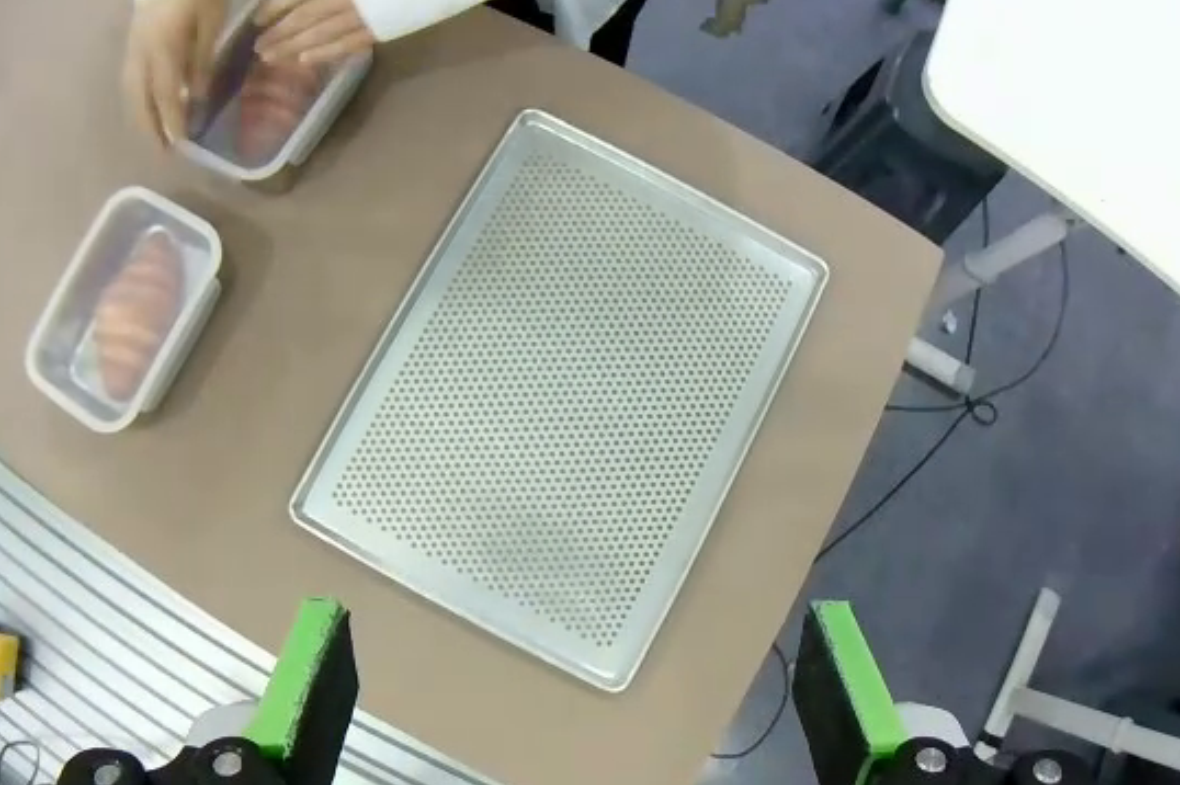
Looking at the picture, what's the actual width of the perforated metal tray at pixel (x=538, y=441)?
0.31 m

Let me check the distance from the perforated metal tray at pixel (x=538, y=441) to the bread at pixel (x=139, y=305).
0.36 m

